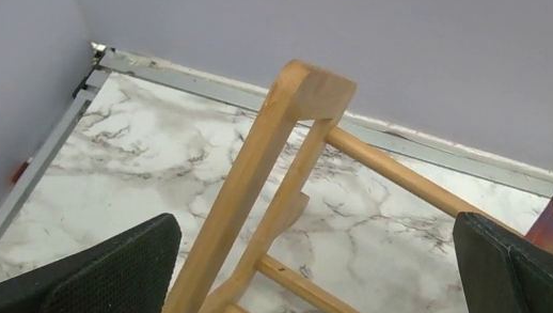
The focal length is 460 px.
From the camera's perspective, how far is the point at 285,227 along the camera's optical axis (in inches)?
15.82

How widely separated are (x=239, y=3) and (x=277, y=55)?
6.6cm

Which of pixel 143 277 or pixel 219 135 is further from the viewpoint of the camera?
pixel 219 135

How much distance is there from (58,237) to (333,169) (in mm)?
255

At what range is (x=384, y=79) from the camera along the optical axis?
0.466m

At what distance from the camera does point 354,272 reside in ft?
1.365

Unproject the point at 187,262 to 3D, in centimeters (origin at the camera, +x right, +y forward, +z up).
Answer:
(-4.3, 23.6, -5.2)

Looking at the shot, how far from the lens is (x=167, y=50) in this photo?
52.8 centimetres

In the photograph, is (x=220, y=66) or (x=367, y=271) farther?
(x=220, y=66)

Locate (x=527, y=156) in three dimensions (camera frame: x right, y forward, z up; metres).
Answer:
(0.286, 0.493, 0.000)

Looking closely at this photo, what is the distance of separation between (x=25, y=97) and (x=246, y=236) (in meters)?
0.241

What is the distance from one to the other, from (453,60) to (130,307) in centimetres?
38.4

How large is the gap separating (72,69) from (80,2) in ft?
0.231

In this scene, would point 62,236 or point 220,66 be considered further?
point 220,66

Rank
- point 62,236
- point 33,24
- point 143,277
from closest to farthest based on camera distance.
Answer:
point 143,277, point 62,236, point 33,24

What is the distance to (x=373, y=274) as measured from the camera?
0.416 metres

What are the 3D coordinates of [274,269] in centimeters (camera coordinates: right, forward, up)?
(0.0, 36.8, -9.0)

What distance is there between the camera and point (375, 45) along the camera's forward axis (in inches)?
17.06

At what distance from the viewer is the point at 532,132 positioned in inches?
18.21

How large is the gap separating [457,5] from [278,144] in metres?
0.241

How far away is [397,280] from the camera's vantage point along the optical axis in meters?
0.416

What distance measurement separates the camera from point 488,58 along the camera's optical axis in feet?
1.327

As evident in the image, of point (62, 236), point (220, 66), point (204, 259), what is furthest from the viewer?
point (220, 66)
